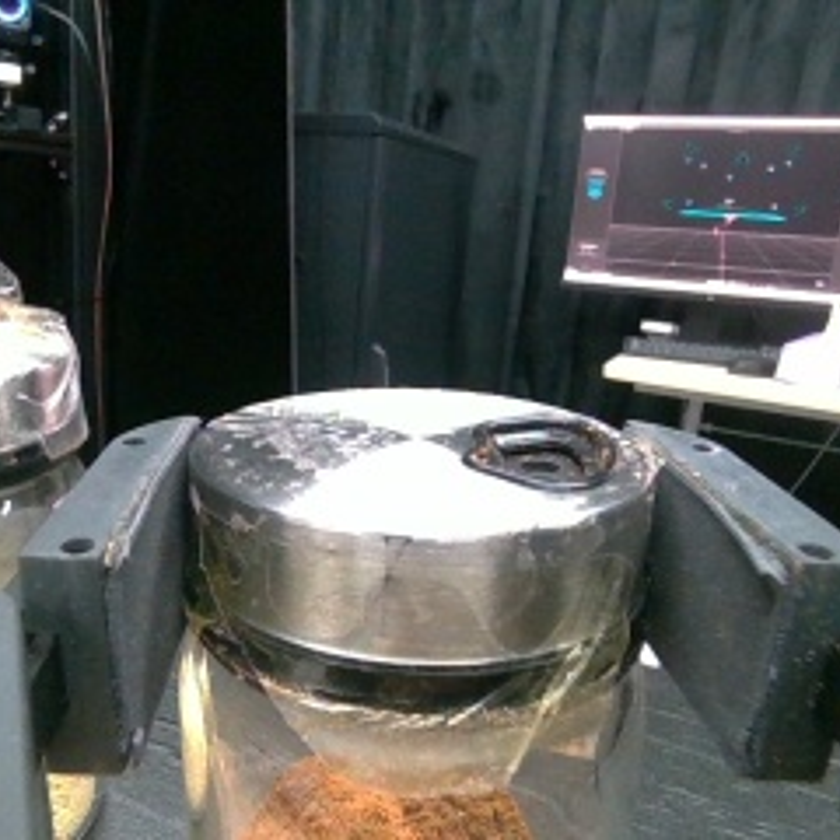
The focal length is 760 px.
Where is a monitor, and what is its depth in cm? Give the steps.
Location: (743, 208)
Opposite edges: (737, 297), (748, 115)
Apparent size = √((748 − 737)² + (297 − 115)²) = 182 px
Actual size ≈ 35.1 cm
Distance from the camera = focal length × actual size ÷ apparent size = 760 × 35.1 ÷ 182 = 146.6 cm
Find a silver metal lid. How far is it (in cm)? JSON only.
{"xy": [421, 516], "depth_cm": 6.3}
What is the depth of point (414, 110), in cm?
204.6
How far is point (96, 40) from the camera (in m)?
1.297
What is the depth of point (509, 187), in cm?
196.4
